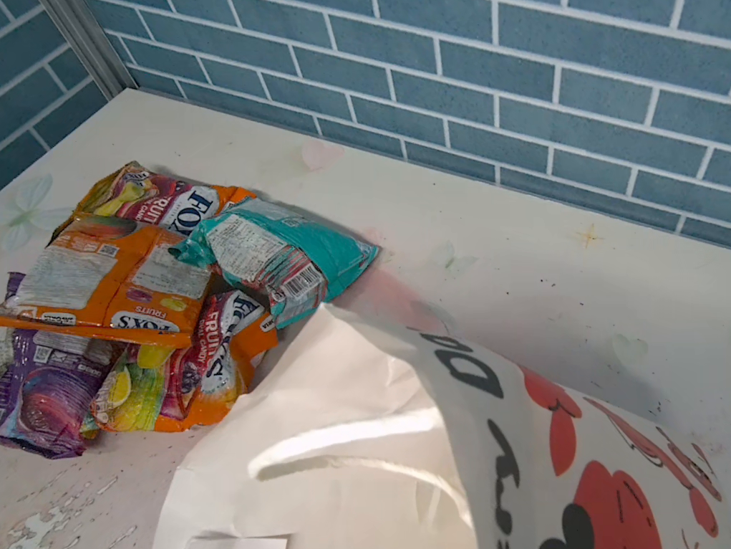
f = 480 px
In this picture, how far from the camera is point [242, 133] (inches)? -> 27.5in.
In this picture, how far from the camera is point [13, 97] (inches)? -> 29.9in.
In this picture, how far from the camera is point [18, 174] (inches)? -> 30.7in.
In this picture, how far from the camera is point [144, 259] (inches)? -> 19.0in.
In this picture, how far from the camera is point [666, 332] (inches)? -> 15.5in.
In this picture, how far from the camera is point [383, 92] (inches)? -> 23.4in.
